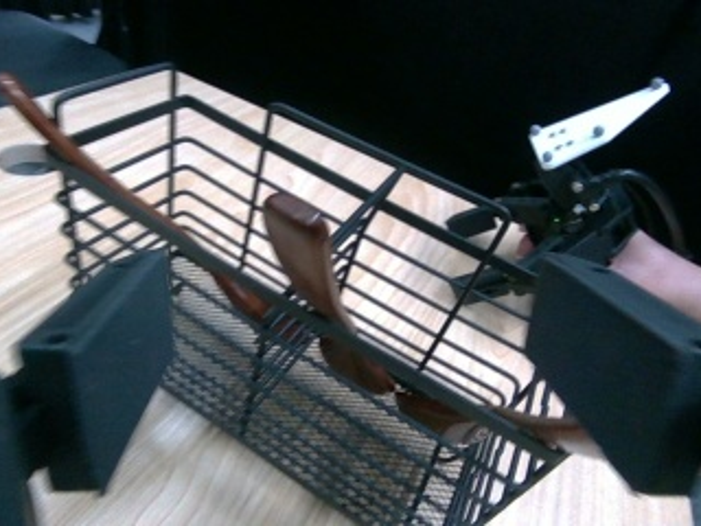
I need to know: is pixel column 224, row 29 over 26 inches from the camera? Yes.
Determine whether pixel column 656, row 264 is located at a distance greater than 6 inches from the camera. Yes.
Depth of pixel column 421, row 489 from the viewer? I'd estimate 9.3 inches.
